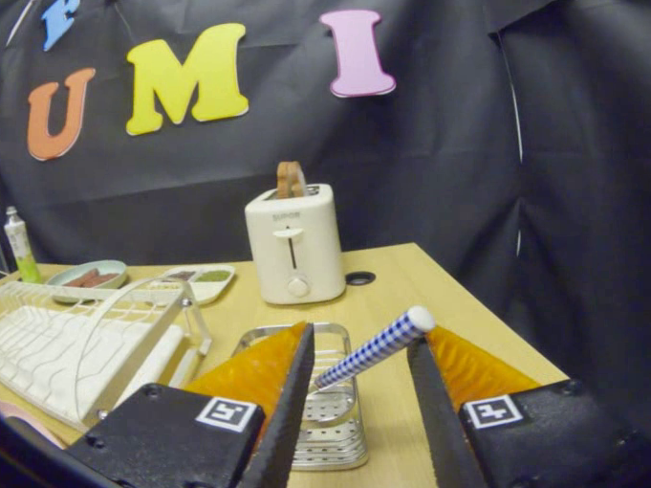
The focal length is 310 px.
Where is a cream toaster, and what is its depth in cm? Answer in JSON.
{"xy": [291, 222], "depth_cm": 37.4}
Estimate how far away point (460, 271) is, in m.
0.803
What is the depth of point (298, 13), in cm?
67.2
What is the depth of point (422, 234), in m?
0.779
